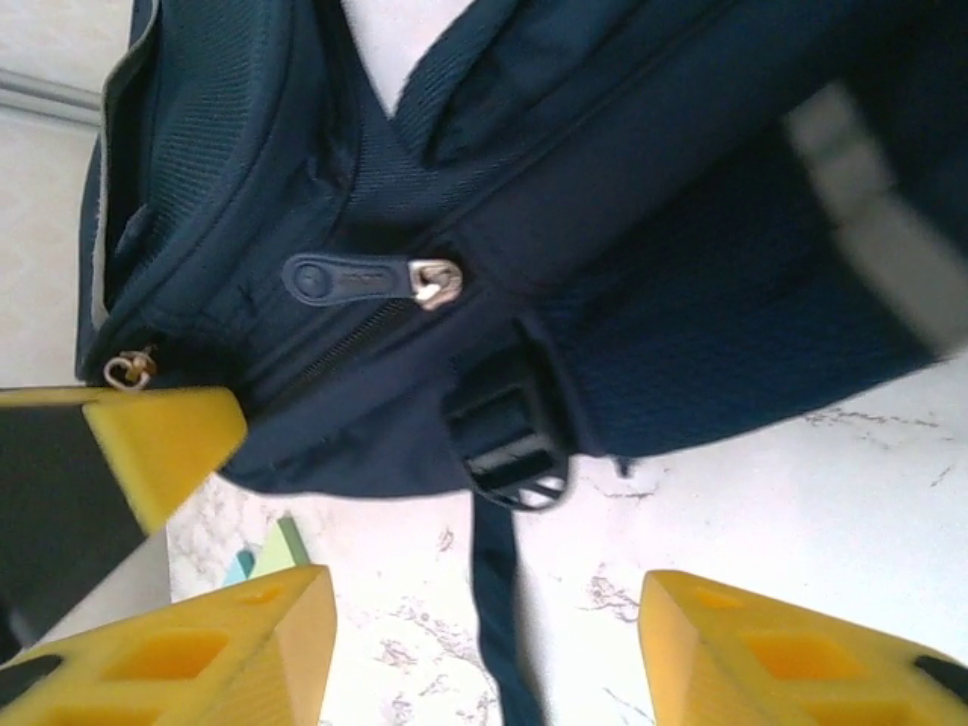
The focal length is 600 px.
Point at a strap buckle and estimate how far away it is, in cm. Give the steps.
Pixel: (522, 475)
Edges: (459, 454), (562, 416)
Apparent span = sqrt((562 - 459)**2 + (454 - 416)**2) = 110 px
Physical span ~ 2.9 cm
Depth = focal length * physical span / apparent span = 600 * 2.9 / 110 = 15.8 cm
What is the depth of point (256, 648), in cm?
6.6
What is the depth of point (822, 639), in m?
0.069
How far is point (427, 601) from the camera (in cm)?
28.2
